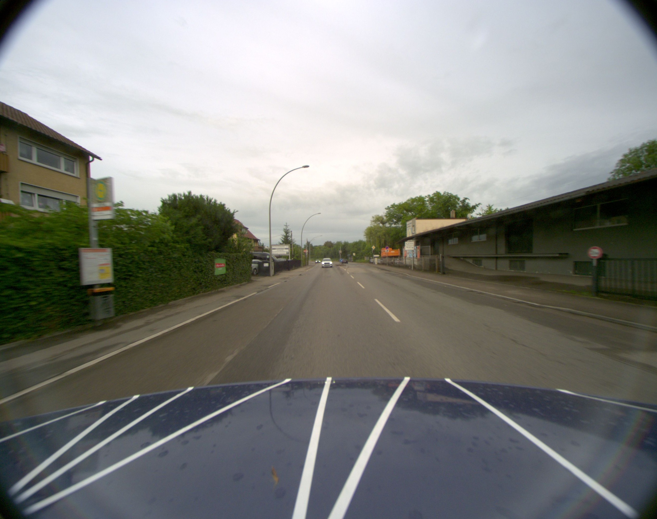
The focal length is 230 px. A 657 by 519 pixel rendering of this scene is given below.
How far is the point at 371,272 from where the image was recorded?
90.6ft

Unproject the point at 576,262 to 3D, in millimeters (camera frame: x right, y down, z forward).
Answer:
(14317, 38, 13372)

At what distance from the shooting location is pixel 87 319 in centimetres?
532

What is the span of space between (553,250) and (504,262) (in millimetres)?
4420

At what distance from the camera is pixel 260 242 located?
195ft

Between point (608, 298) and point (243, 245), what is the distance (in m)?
17.1

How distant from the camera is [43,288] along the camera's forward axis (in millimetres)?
4651

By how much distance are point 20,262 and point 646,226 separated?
20946 millimetres

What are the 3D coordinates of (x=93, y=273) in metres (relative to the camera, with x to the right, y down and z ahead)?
(-5.46, 0.27, 5.34)

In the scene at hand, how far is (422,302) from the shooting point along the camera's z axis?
8904 millimetres

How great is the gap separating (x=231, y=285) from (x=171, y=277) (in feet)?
16.0

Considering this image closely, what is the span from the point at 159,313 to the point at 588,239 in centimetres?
2065

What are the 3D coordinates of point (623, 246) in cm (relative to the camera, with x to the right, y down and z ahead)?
(1424, -73, 1119)

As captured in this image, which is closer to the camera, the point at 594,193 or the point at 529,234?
the point at 594,193

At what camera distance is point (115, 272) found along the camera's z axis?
6.12 meters

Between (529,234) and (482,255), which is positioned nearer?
(529,234)

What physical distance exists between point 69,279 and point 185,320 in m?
2.58

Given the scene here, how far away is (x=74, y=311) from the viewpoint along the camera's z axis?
17.2 ft

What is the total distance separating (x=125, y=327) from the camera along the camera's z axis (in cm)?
592

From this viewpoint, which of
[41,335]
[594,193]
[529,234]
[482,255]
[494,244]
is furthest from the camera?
[482,255]

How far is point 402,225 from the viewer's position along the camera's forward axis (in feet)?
164

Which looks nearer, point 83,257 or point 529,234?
point 83,257

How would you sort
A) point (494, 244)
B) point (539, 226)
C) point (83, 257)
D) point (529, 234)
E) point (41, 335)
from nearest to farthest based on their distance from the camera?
point (41, 335) → point (83, 257) → point (539, 226) → point (529, 234) → point (494, 244)
